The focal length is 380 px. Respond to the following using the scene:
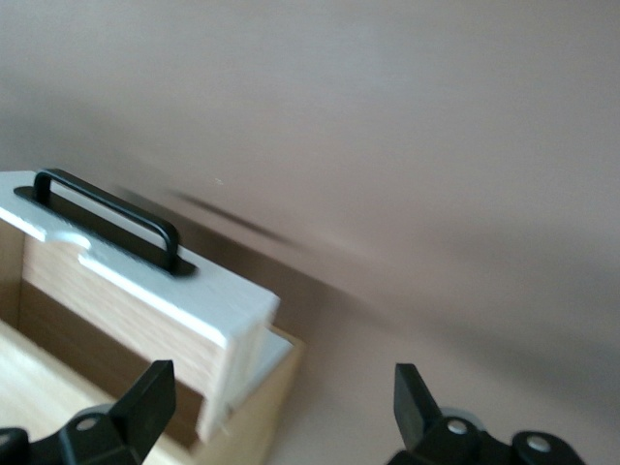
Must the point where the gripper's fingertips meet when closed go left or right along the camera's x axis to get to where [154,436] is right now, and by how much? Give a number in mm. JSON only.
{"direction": "left", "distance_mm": 45}

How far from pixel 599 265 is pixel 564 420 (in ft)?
0.509

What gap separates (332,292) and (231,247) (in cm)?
13.4

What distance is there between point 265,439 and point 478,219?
14.24 inches

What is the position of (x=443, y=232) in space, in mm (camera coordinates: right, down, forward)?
(123, -2, 352)

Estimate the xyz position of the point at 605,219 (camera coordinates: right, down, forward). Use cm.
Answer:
(23.8, -1.2, 30.1)

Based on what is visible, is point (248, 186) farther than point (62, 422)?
Yes

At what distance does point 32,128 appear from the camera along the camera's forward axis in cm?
53.9

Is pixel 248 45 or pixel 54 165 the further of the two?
pixel 54 165

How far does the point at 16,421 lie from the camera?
359 mm

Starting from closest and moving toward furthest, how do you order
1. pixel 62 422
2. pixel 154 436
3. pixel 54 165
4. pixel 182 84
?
pixel 154 436 → pixel 62 422 → pixel 182 84 → pixel 54 165

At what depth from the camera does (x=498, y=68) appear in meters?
0.305

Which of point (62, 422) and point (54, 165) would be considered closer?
point (62, 422)

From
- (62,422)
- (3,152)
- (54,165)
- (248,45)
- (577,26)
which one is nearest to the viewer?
(577,26)

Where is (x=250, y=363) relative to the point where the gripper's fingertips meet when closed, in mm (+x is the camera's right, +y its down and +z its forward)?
(-41, 48, 147)

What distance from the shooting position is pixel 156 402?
5.23 inches

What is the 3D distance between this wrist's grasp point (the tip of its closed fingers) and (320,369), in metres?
0.297

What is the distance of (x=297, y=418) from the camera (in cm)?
47.5

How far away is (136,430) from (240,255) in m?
0.331

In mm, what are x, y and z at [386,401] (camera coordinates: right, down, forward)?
(82, 188, 418)

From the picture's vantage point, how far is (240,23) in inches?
14.90

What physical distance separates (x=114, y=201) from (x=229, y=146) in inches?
5.88

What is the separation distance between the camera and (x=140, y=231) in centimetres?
32.0

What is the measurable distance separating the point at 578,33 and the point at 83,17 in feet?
1.719

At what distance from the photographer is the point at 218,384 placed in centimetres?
27.2

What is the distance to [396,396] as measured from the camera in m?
0.144

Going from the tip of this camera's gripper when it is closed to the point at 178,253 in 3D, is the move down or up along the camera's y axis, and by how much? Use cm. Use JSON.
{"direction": "up", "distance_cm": 4.4}
